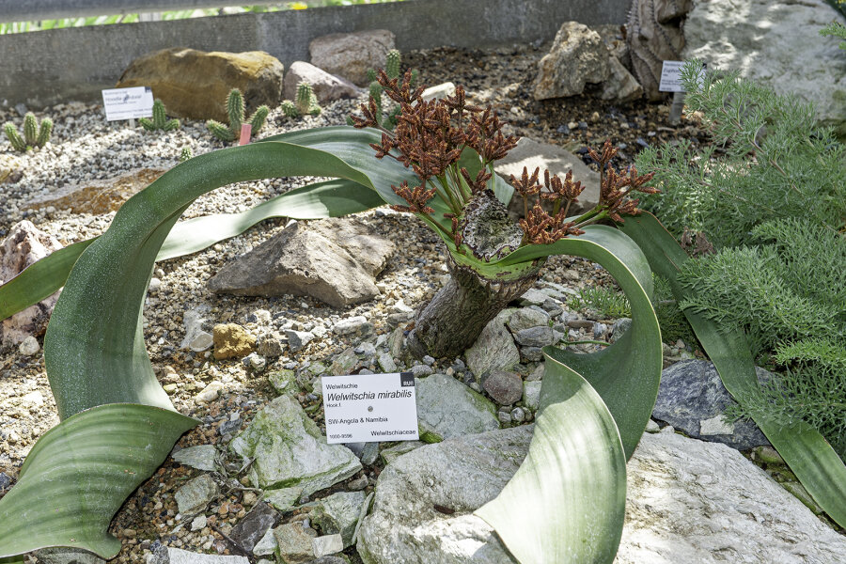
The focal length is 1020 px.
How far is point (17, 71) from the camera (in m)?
1.82
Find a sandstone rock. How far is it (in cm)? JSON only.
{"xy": [310, 263], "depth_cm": 123.5}
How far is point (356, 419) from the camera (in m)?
1.06
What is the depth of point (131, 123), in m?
1.74
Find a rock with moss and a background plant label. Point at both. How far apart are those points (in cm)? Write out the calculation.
Rock with moss: pixel (291, 450), depth ≈ 106.5 cm
Background plant label: pixel (370, 408), depth ≈ 106.0 cm
Gap across the image ≈ 9.4 cm
Depth gap = 106.5 - 106.0 = 0.5 cm
Total distance = √(gap across the image² + depth gap²) = √(9.4² + 0.5²) = 9.4 cm
